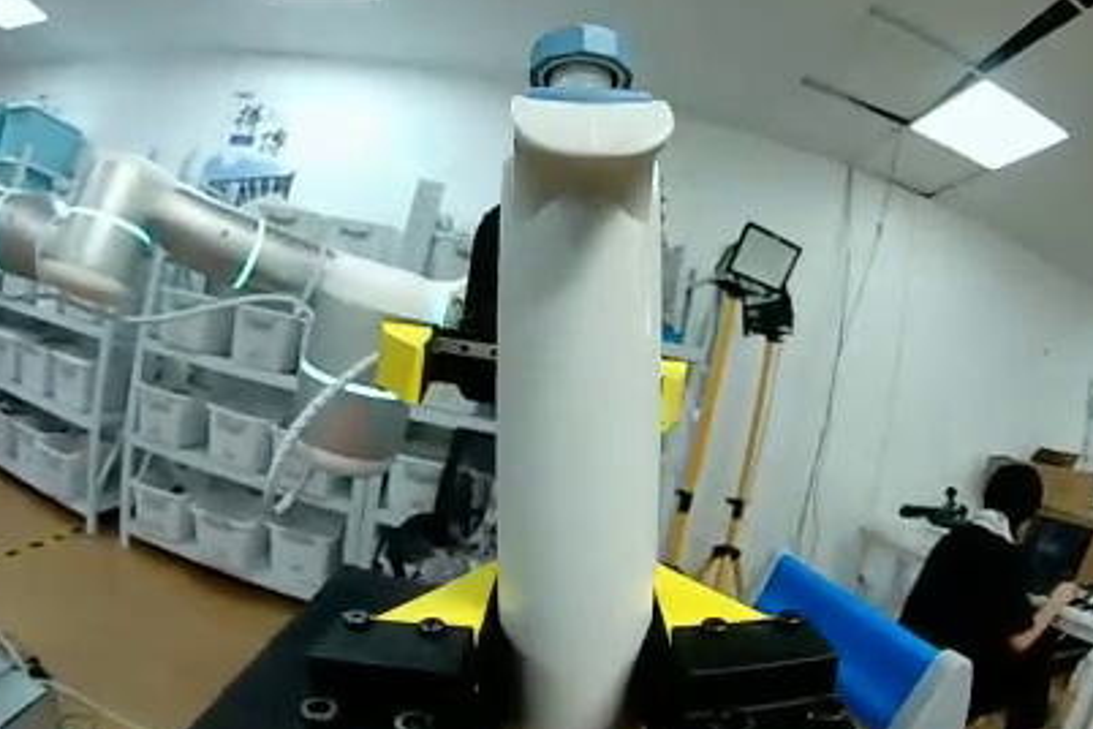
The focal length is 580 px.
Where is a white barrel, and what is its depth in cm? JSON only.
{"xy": [580, 229], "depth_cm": 8.0}
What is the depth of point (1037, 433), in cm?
287.3
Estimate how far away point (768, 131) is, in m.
2.715
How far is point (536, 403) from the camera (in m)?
0.083
